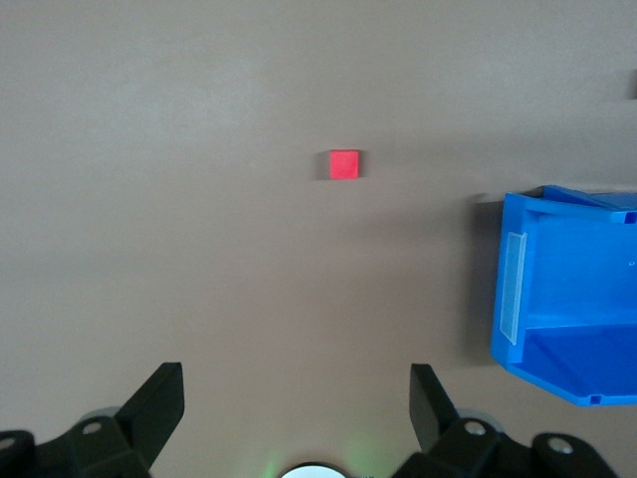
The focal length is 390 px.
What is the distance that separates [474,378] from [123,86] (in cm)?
66.5

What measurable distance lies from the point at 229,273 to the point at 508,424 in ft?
1.707

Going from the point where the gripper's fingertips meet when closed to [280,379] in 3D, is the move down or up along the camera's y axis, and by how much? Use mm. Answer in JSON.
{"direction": "down", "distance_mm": 158}

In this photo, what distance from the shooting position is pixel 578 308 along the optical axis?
57.8 centimetres

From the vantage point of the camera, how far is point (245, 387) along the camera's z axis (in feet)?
2.054

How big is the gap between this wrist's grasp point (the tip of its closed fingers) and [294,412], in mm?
524

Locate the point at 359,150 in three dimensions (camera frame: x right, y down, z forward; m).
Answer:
(0.051, -0.124, 0.517)

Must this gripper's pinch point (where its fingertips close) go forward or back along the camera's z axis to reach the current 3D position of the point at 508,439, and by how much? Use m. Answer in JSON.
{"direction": "back", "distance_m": 0.056}

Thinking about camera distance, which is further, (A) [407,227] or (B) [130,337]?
(B) [130,337]

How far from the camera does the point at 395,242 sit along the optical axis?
0.552m

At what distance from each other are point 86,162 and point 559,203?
60.6cm

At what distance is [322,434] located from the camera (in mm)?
650

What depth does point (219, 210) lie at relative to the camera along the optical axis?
54.4 centimetres

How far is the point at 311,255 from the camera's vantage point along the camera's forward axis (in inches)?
22.04

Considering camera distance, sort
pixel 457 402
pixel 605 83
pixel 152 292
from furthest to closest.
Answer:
1. pixel 457 402
2. pixel 152 292
3. pixel 605 83

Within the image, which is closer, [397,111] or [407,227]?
[397,111]

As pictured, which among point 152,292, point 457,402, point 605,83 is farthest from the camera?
point 457,402

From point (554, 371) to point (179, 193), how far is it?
22.19 inches

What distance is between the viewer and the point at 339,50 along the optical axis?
48.3 cm

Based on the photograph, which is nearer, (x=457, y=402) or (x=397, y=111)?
(x=397, y=111)

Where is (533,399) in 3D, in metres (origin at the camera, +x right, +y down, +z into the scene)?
(0.345, 0.255, 0.622)

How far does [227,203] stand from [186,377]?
298mm

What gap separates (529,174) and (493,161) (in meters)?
0.053

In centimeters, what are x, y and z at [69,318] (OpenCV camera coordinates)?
(-39.4, 11.7, 59.7)

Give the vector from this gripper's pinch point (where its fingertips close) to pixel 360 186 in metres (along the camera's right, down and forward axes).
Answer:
(0.064, -0.140, 0.367)

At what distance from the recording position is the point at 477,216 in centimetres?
53.9

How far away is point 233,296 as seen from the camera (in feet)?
1.903
